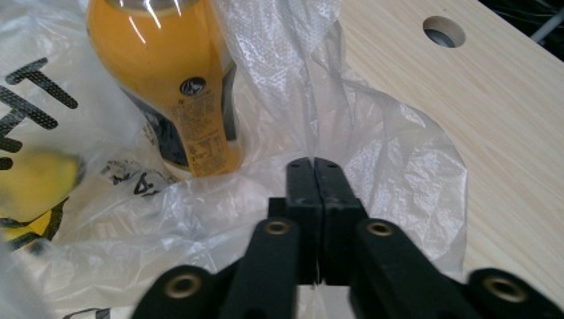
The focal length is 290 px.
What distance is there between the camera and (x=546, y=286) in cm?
20.9

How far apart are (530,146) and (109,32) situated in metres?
0.33

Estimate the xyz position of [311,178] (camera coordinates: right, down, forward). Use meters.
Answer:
(0.010, 0.006, 0.095)

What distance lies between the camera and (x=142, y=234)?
186 millimetres

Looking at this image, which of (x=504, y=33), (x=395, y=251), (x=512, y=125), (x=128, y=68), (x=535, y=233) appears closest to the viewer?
(x=395, y=251)

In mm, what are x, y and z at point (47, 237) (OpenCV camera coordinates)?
(-143, 48, 175)

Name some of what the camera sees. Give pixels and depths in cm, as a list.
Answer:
- bottle (180, 87): 11.2 cm

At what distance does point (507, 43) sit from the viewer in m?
0.32

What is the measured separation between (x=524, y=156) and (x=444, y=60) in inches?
4.68

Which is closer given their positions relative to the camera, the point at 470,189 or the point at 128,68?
the point at 128,68

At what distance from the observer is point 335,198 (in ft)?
0.27

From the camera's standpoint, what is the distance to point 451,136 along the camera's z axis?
0.848 ft

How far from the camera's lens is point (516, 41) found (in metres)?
0.33

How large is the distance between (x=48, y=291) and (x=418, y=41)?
0.37 meters

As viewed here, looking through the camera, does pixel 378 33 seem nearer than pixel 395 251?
No

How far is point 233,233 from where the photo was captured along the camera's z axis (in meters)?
0.19

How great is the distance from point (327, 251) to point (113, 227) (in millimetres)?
166

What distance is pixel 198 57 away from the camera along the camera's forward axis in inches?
4.23
